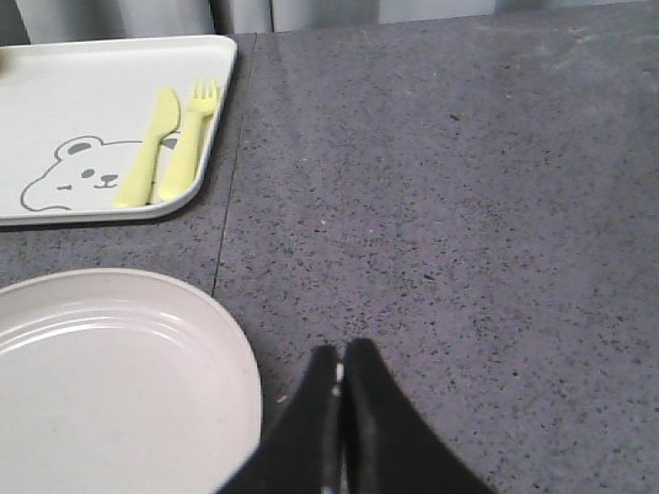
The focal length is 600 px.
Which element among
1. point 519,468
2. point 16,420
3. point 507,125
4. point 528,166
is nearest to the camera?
point 519,468

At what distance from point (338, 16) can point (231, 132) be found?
23.1 centimetres

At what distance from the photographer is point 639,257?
34.8 centimetres

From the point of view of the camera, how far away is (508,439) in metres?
0.27

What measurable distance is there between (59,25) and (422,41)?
0.37 meters

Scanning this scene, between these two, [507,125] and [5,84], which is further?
[5,84]

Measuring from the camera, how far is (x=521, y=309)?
32.6 cm

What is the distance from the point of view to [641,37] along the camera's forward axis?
0.55m

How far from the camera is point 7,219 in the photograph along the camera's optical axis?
0.40m

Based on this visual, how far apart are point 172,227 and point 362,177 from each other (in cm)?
13.3

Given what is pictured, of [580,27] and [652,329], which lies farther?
[580,27]

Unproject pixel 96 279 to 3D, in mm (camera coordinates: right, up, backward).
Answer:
(-126, -17, -333)

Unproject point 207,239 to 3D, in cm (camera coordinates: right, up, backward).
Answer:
(-7.8, 0.5, -38.7)

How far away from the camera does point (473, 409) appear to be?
28.4 centimetres

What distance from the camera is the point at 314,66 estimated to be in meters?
0.55

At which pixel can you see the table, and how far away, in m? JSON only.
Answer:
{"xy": [504, 211], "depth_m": 0.385}

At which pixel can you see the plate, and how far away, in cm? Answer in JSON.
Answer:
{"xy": [74, 397], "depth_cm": 30.7}

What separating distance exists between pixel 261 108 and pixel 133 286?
0.23 metres

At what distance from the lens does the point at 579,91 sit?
19.20 inches
